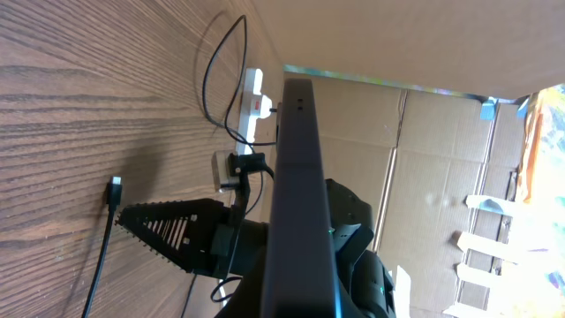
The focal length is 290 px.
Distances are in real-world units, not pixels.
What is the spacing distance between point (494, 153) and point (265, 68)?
0.834 metres

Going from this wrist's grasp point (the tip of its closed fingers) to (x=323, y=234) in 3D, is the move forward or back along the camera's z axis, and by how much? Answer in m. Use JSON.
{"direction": "back", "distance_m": 0.024}

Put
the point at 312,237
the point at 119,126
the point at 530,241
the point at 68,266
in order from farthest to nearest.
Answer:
1. the point at 530,241
2. the point at 119,126
3. the point at 68,266
4. the point at 312,237

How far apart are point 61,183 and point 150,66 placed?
0.480 feet

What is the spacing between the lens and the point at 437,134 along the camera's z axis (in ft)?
3.288

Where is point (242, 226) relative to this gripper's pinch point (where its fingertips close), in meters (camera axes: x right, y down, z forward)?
(-0.039, 0.032, 0.188)

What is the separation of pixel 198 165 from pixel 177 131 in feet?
0.308

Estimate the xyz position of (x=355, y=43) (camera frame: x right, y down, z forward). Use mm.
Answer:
(180, -288, 713)

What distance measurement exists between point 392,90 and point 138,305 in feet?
3.203

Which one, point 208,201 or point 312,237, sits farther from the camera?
point 208,201

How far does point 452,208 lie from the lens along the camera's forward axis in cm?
100.1

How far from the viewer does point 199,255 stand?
0.255 m

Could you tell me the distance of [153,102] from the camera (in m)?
0.319

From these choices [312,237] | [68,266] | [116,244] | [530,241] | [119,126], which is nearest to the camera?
[312,237]

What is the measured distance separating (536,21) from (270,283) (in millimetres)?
661

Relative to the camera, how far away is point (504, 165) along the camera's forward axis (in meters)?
0.974

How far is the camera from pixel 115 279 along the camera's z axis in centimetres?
30.6

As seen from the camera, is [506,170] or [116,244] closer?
[116,244]

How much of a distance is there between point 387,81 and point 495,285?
80.3 centimetres

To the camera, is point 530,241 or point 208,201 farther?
point 530,241

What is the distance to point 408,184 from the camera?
3.345 feet

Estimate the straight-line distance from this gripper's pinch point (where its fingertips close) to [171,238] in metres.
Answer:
0.201

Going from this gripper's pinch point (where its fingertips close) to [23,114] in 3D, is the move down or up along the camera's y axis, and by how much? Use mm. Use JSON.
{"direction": "up", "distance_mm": 63}

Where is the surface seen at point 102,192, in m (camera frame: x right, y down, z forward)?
(-0.169, 0.031, 0.267)

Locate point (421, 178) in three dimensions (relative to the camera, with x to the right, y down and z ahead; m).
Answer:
(0.490, 0.069, 1.013)

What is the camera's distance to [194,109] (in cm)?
41.9

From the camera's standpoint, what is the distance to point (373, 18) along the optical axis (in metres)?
0.576
